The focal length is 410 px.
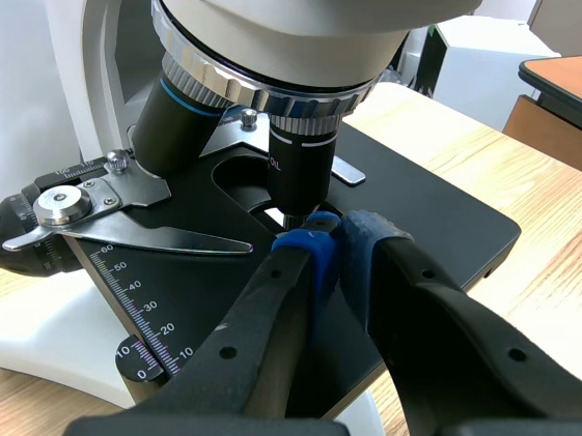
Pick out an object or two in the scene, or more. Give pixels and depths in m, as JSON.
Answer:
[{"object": "objective", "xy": [302, 171], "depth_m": 0.132}]

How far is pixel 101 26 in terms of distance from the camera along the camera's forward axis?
16.5 centimetres

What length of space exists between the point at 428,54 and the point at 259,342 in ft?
6.631

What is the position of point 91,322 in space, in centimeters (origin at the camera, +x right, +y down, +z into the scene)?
(-12.5, 6.6, 25.7)

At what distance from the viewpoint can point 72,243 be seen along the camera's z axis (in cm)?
15.1

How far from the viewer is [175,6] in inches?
3.85

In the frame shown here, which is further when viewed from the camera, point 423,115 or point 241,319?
point 423,115

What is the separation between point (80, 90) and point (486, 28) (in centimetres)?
199.0

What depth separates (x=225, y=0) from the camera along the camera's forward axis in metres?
0.085

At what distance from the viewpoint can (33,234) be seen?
19.9 centimetres

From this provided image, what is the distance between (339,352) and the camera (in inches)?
4.53

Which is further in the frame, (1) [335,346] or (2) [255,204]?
(2) [255,204]

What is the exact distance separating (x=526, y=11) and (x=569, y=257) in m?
2.039

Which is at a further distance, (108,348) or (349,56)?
(108,348)

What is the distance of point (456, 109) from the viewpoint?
1.709m

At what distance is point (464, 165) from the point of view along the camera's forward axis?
535mm

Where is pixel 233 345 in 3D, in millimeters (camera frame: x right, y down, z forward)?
(-10, 23, 71)

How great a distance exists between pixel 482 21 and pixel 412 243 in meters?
2.136
